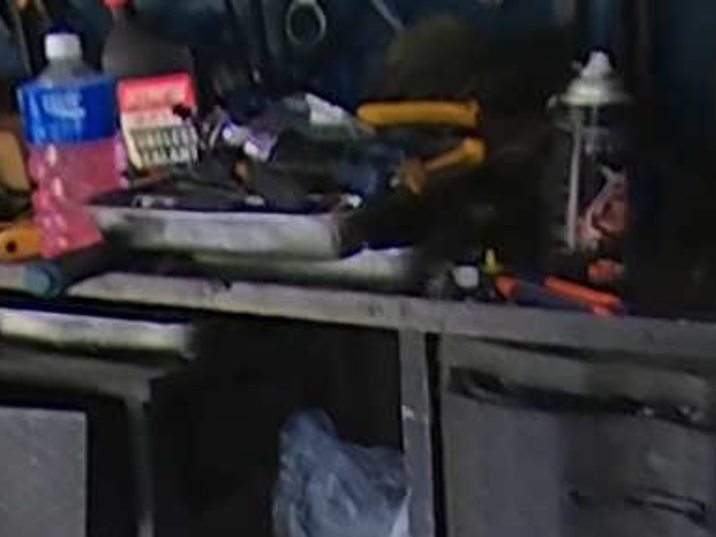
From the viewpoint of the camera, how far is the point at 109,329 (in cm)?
109.3

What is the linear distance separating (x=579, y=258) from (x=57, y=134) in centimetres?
48.1

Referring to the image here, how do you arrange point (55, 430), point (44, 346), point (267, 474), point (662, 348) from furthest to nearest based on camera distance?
point (267, 474) > point (44, 346) > point (55, 430) > point (662, 348)

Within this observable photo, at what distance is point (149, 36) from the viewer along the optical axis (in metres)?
1.165

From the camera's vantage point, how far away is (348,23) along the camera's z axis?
4.061ft

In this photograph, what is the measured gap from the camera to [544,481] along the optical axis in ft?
2.759

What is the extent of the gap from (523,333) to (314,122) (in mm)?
390

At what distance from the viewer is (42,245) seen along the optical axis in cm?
107.3

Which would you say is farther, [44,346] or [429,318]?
[44,346]

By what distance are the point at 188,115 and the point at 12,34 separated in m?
0.483

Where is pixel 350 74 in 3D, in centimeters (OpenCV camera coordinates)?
(-0.8, -21.6, 124.7)

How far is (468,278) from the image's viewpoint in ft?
3.026

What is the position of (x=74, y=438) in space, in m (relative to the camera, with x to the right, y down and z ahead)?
(-0.256, 0.154, 1.018)

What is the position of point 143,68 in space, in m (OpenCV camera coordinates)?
(-0.225, -0.211, 1.184)

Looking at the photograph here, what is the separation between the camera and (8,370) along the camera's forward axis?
1.122m

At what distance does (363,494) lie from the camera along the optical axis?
123.8cm

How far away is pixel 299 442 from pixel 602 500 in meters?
0.502

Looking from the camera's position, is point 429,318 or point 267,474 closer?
point 429,318

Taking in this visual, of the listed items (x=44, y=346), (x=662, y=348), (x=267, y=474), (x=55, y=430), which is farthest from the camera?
(x=267, y=474)

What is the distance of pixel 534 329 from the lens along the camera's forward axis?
809mm

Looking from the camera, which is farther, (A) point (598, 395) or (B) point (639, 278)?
(B) point (639, 278)

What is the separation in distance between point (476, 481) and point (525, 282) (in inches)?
6.36

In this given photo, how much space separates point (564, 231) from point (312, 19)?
512mm
